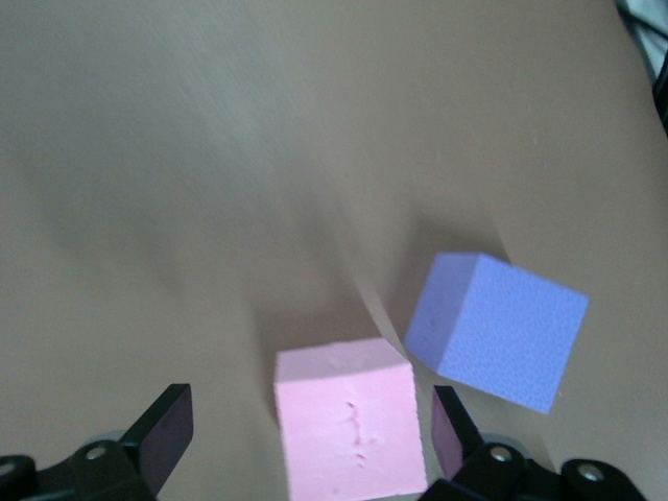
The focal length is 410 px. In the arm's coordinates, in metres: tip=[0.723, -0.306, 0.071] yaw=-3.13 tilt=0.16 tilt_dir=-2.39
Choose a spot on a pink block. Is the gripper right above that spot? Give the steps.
Pink block: at (347, 406)
Spot straight below the gripper: (309, 395)
Gap right in the picture ≈ 0.017 m
Gap up in the picture ≈ -0.006 m
Picture right, in the arm's axes = (cos(yaw), sin(yaw)) = (cos(-3.13), sin(-3.13)) = (-1.000, -0.012)
Picture up, in the arm's axes = (-sin(yaw), cos(yaw)) = (0.012, -1.000)
Move = gap right * picture right + gap up * picture up = 0.017 * (-1.000, -0.012) + (-0.006) * (0.012, -1.000) = (-0.017, 0.006) m
New position = tip + move = (0.723, -0.306) + (-0.017, 0.006) = (0.706, -0.300) m
Distance to move = sqrt((-0.017)^2 + 0.006^2) = 0.018 m
Lined up (within 0.02 m)? 0.018 < 0.02, so yes
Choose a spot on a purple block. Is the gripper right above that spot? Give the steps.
Purple block: at (495, 328)
Spot straight below the gripper: (309, 395)
Gap right in the picture ≈ 0.087 m
Gap up in the picture ≈ 0.027 m
Picture right, in the arm's axes = (cos(yaw), sin(yaw)) = (cos(-3.13), sin(-3.13)) = (-1.000, -0.012)
Picture up, in the arm's axes = (-sin(yaw), cos(yaw)) = (0.012, -1.000)
Move = gap right * picture right + gap up * picture up = 0.087 * (-1.000, -0.012) + 0.027 * (0.012, -1.000) = (-0.087, -0.028) m
New position = tip + move = (0.723, -0.306) + (-0.087, -0.028) = (0.636, -0.334) m
Distance to move = sqrt((-0.087)^2 + (-0.028)^2) = 0.091 m
Lined up (within 0.02 m)? 0.091 >= 0.02, so no
